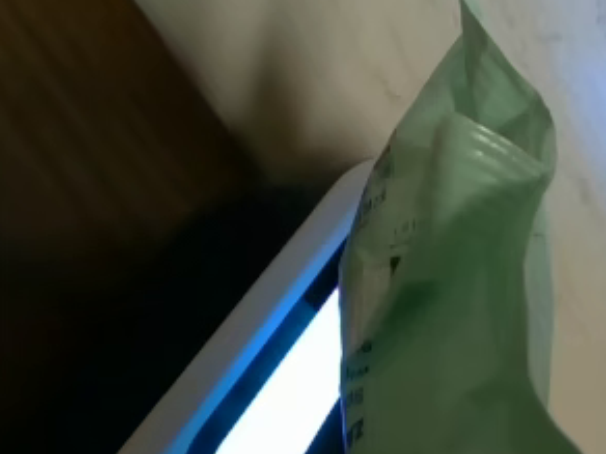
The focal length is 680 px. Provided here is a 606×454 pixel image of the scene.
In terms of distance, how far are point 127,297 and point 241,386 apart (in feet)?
0.256

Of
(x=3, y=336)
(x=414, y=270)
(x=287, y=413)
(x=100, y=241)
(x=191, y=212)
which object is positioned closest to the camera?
(x=414, y=270)

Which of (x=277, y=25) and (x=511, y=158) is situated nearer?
(x=511, y=158)

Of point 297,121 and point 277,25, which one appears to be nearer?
point 277,25

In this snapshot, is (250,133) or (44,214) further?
(250,133)

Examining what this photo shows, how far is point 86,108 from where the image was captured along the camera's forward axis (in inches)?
8.01

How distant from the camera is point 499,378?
66 millimetres

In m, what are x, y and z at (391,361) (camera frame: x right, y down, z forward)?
(0.009, 0.014, 0.069)

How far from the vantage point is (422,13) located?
0.587ft

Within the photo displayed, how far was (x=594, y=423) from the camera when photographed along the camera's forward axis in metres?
0.274

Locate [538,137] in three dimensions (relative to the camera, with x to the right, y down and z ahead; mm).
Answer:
(29, -11, 80)

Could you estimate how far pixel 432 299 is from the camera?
70 millimetres

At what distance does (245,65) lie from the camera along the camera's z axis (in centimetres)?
21.8

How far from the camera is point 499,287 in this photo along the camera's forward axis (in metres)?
0.070

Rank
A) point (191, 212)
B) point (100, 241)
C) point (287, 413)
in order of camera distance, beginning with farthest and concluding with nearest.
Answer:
point (191, 212), point (100, 241), point (287, 413)

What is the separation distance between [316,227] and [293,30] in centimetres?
8.2

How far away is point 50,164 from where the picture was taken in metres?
0.193

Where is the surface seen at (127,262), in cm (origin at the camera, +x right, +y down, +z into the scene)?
(-4.9, 1.0, 20.6)

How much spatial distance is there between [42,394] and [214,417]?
7.0 cm

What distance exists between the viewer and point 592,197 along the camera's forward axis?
196mm

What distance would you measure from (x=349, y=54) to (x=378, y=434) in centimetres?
15.0

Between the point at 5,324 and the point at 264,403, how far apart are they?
0.251 ft

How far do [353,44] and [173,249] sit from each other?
8.2 centimetres
